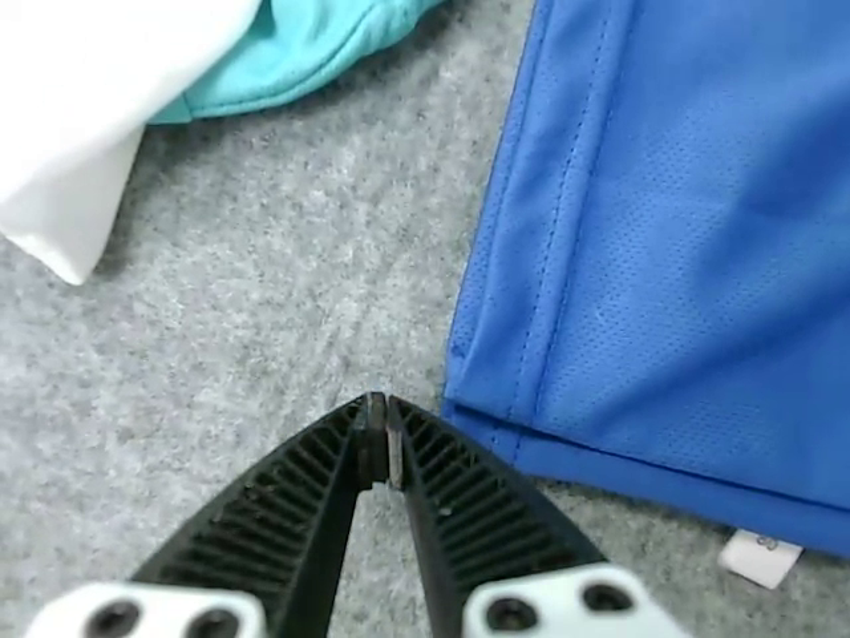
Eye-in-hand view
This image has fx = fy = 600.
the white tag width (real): 10 millimetres
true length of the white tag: 15 millimetres
